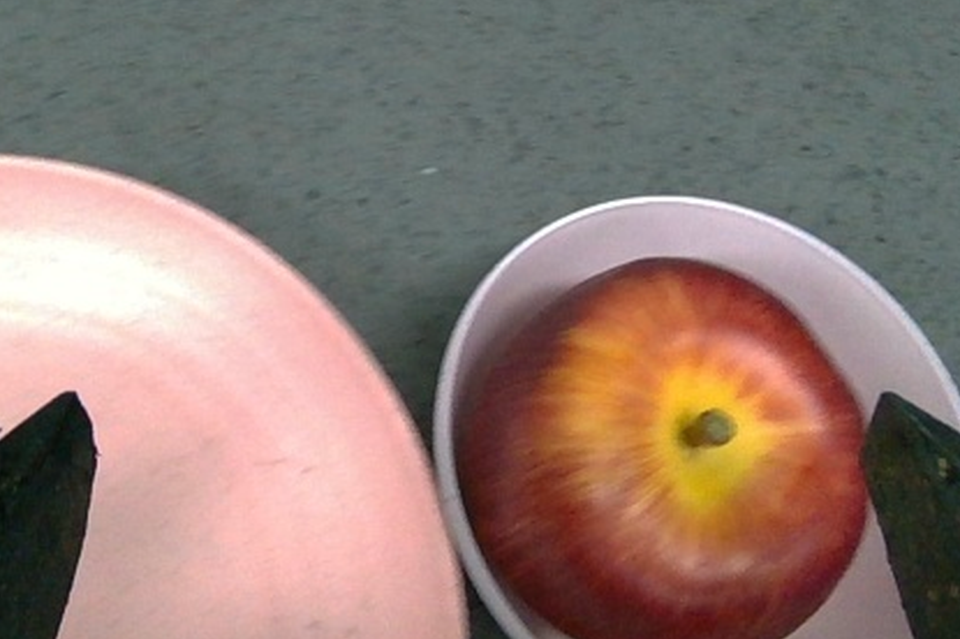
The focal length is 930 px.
Prompt: If the camera had to face away from the apple at pixel (662, 457), which way would it rotate, left or right?
Response: Left.

Prompt: Should the camera pan right to bring the apple at pixel (662, 457) to the centre of the shot?
Response: Yes.

